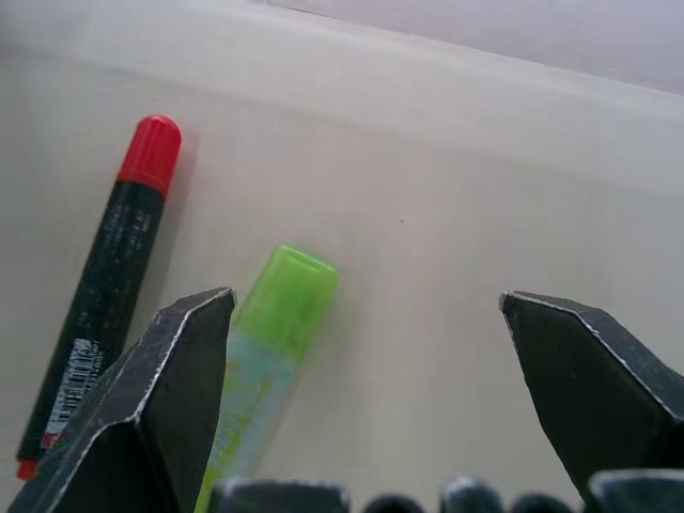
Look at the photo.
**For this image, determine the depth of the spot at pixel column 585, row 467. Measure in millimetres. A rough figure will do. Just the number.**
71

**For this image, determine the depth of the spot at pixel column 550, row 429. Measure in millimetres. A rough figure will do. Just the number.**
82

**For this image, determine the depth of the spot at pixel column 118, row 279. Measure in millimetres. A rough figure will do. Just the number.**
135

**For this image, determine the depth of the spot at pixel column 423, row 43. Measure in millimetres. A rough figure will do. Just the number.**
188

